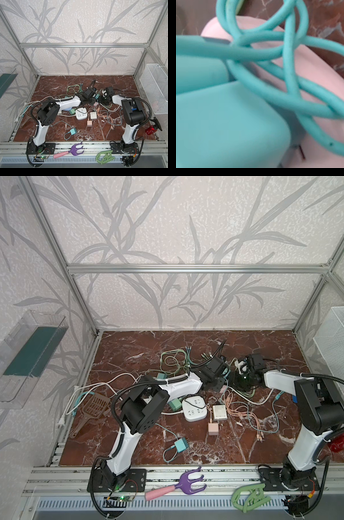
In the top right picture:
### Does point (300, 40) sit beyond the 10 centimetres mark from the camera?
no

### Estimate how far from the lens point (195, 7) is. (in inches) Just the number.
6.8

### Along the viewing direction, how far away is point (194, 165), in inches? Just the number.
2.0

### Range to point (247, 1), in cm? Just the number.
13.0

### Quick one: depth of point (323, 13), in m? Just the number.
0.094

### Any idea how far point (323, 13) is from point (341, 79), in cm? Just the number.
3.2

